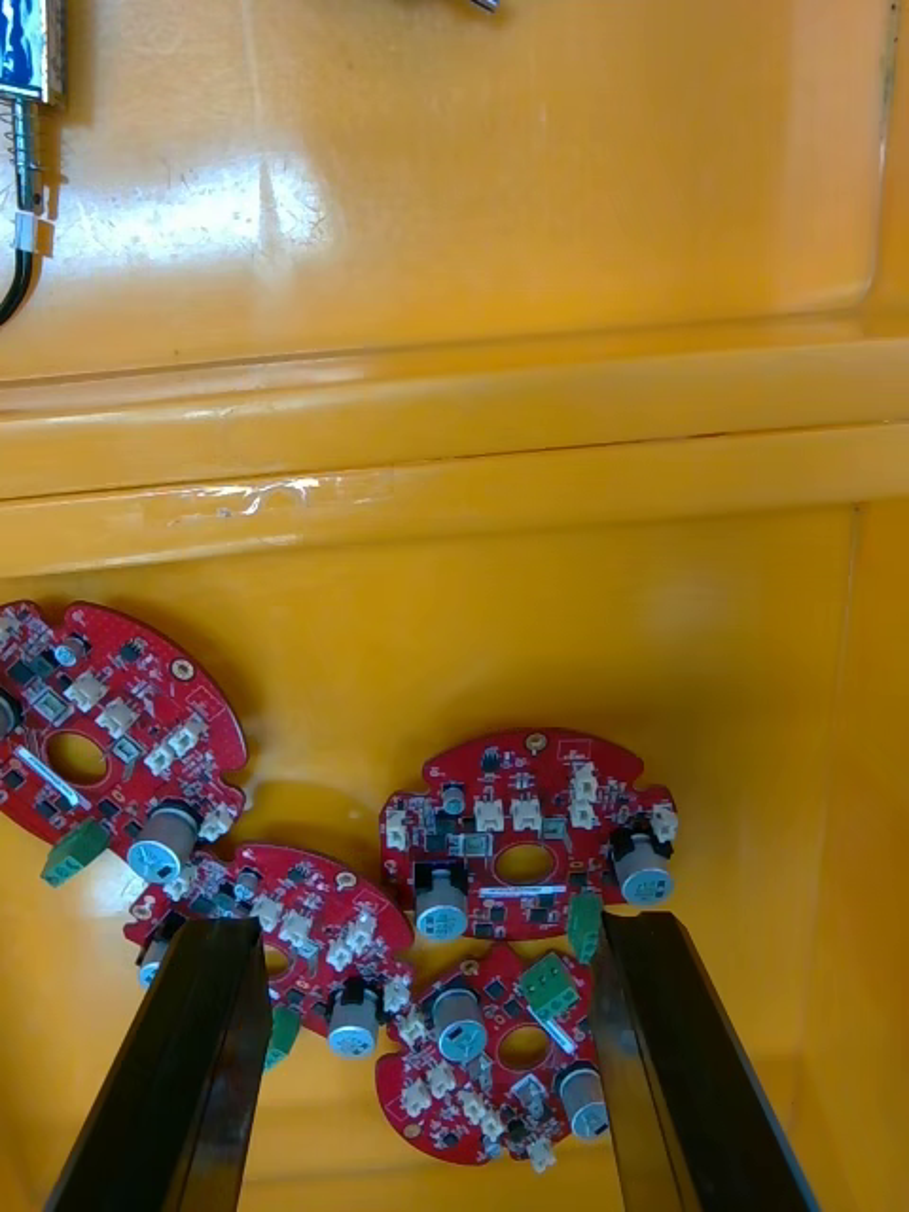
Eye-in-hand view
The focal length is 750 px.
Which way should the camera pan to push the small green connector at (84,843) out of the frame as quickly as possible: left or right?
Right
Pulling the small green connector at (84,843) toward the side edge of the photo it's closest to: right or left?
Left
